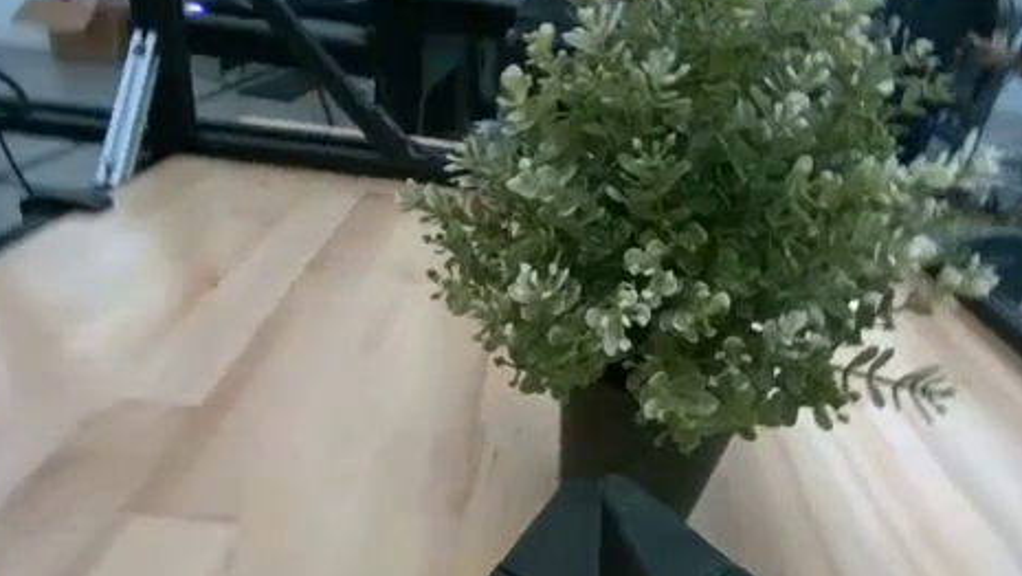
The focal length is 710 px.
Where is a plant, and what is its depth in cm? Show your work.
Pixel: (713, 183)
Opposite edges: (470, 320), (898, 136)
Size in the image = √((898 − 470)² + (320 − 136)²) = 466 px
Real size ≈ 14.0 cm
Distance = focal length × real size ÷ size in the image = 710 × 14.0 ÷ 466 = 21.3 cm
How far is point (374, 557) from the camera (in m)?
0.286
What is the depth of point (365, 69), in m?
1.135
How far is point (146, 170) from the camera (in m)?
0.653
